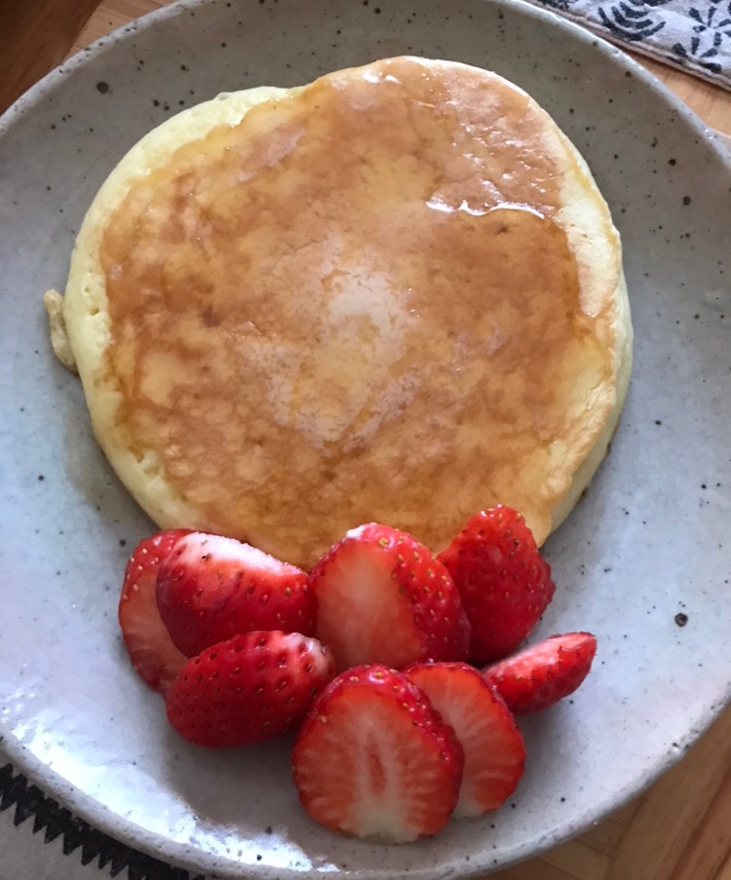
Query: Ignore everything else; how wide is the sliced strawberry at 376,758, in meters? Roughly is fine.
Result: About 0.04 meters.
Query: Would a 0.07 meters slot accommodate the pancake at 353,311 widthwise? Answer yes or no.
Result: no
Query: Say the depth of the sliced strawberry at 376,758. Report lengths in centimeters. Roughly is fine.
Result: 24 centimeters, roughly.
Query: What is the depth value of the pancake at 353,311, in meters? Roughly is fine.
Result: Maybe 0.28 meters.
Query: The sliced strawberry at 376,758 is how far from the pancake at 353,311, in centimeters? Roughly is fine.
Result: Somewhere around 10 centimeters.
